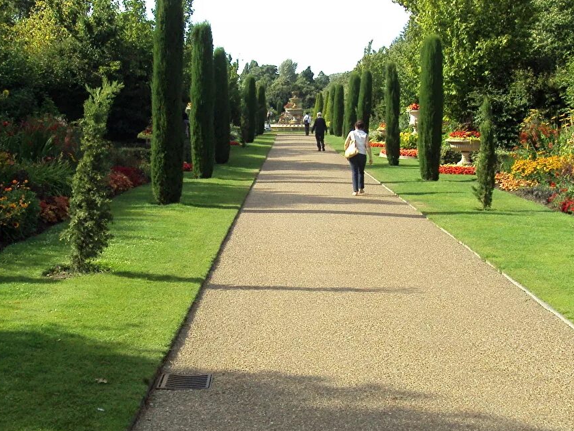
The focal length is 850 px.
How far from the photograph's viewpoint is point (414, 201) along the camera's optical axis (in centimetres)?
1915

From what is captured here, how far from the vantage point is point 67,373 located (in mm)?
5978

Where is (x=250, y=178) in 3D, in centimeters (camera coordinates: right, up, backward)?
(-110, 113, -2551)

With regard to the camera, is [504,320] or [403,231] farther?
[403,231]

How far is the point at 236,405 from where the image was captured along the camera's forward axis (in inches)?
216

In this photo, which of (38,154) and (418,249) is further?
(38,154)

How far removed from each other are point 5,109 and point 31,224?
897 cm

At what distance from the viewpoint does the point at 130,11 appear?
3298 cm

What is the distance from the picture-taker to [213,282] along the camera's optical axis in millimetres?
9727

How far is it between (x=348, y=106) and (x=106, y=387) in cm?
4449

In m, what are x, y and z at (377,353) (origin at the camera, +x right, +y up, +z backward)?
(0.72, -1.11, -6.80)

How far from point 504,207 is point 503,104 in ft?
49.4

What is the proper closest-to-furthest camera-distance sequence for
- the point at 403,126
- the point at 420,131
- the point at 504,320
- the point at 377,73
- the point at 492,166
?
the point at 504,320 → the point at 492,166 → the point at 420,131 → the point at 403,126 → the point at 377,73

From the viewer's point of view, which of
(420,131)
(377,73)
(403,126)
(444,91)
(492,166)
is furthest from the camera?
(377,73)

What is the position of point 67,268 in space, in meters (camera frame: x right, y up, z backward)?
(-2.57, -0.61, -9.87)

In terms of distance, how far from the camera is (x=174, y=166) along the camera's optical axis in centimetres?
1769

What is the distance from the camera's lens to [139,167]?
24.0 m

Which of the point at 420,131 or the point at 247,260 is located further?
the point at 420,131

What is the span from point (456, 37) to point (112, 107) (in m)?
14.2

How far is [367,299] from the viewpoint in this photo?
8887 mm

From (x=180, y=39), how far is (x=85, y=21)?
11.0 meters

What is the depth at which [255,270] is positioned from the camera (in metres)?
10.5

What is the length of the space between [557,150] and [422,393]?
730 inches
